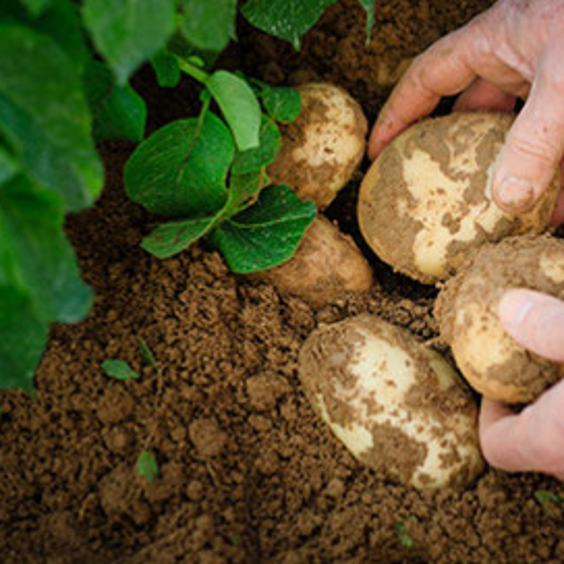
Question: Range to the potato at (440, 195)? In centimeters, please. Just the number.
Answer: 55.1

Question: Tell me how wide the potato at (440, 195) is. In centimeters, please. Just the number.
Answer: 6.3

